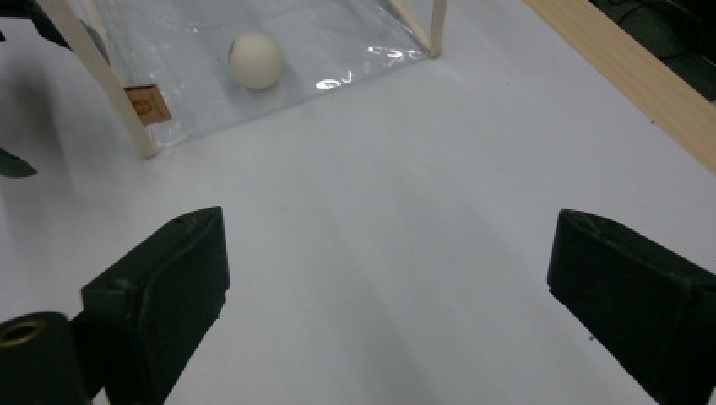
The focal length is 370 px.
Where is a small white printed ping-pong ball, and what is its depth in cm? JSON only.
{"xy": [257, 63], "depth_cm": 26.3}
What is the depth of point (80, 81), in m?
0.28
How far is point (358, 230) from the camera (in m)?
0.24
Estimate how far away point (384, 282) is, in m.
0.23
